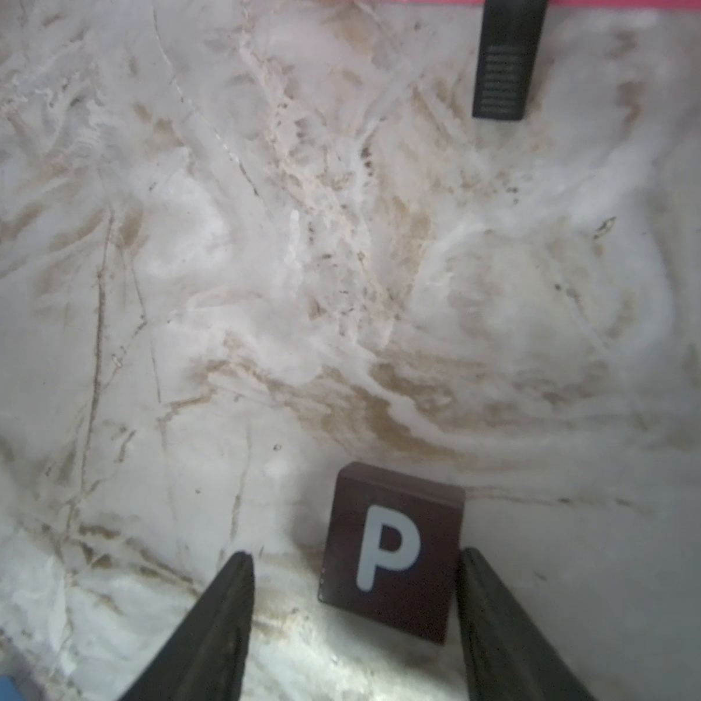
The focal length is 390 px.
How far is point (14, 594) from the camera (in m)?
0.136
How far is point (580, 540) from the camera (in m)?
0.092
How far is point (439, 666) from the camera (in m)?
0.097
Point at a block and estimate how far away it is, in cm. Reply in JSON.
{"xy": [392, 546], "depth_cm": 8.8}
